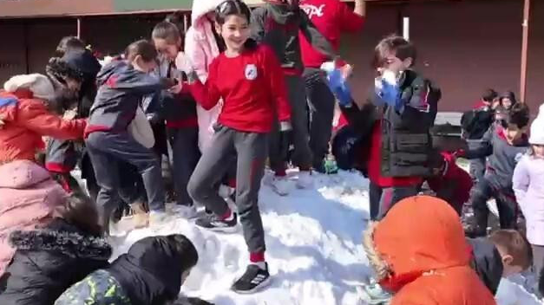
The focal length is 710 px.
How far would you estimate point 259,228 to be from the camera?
443 cm

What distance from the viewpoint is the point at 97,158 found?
4.90 m

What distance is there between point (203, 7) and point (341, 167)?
2117 mm

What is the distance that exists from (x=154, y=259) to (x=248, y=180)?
1.46m

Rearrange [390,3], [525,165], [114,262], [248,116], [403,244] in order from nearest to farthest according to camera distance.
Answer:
[403,244]
[114,262]
[248,116]
[525,165]
[390,3]

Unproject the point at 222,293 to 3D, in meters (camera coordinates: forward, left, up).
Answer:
(4.36, 0.31, -0.86)

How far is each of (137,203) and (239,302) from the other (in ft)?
4.71

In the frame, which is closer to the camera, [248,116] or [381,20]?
[248,116]

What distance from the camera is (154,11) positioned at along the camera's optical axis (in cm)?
1948

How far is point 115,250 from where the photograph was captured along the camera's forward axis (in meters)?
4.88

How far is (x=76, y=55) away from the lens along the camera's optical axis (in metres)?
5.47

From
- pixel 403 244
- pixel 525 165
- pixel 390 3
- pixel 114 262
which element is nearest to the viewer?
pixel 403 244

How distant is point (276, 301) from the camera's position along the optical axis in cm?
437

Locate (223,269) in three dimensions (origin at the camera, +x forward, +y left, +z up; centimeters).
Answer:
(462, 32, -75)

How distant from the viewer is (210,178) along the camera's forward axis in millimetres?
4601

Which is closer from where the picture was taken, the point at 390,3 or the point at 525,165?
the point at 525,165

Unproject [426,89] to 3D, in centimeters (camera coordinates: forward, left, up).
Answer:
(447, -94, 39)

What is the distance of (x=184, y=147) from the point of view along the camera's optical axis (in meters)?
5.57

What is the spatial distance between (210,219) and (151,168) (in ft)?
1.84

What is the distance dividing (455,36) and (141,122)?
14.0 metres

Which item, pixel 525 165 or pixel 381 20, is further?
pixel 381 20

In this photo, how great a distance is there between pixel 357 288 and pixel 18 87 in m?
2.63

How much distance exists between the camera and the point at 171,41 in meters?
5.50
